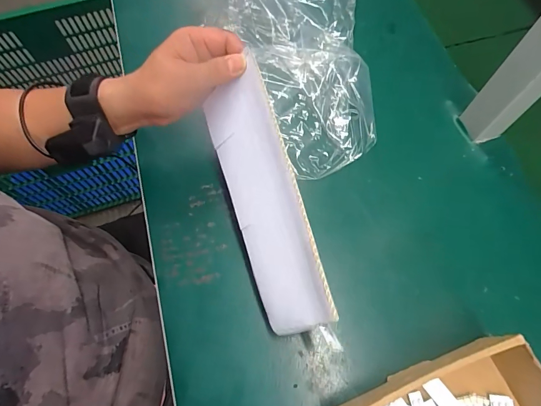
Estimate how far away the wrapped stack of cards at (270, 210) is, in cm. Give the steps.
Edge pixels: (245, 51), (328, 324)
True span ~ 25.5 cm
Span in pixels = sqrt((328 - 245)**2 + (324 - 51)**2) = 285 px
Focal length ~ 350 px
Distance = focal length * true span / span in pixels = 350 * 25.5 / 285 = 31.3 cm
